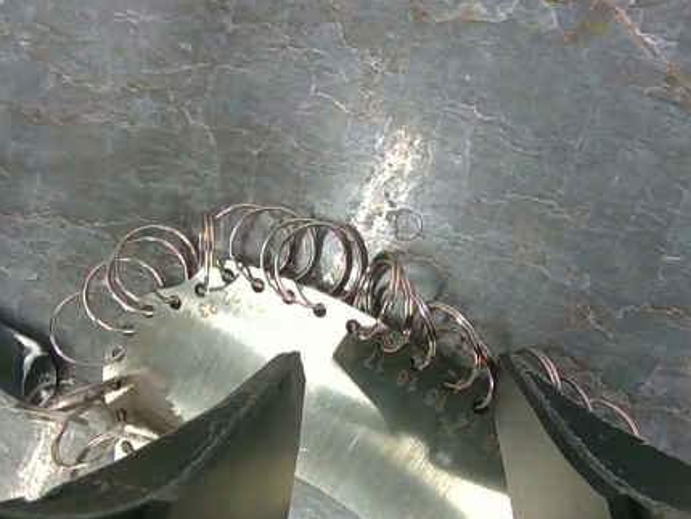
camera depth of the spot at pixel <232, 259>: 18.1 cm
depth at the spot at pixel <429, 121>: 15.8 cm
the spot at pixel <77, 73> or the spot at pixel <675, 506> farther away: the spot at pixel <77, 73>
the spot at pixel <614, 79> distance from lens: 14.1 cm
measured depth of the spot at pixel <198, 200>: 18.4 cm
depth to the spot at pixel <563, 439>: 9.1 cm
